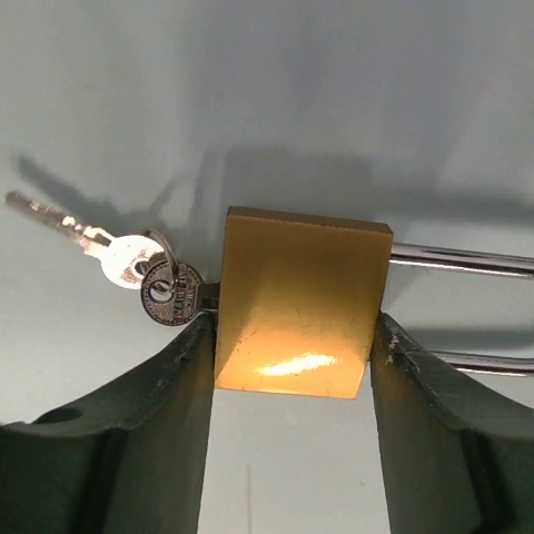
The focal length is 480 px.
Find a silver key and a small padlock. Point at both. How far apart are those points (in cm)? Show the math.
Silver key: pixel (124, 253), depth ≈ 13.8 cm
Small padlock: pixel (304, 277), depth ≈ 13.0 cm
Offset across the image ≈ 5.3 cm
Depth offset = 13.8 − 13.0 = 0.8 cm
Total distance = √(offset across the image² + depth offset²) = √(5.3² + 0.8²) = 5.4 cm
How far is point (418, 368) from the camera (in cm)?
9.8
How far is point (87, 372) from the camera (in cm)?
15.7
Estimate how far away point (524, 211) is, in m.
0.14
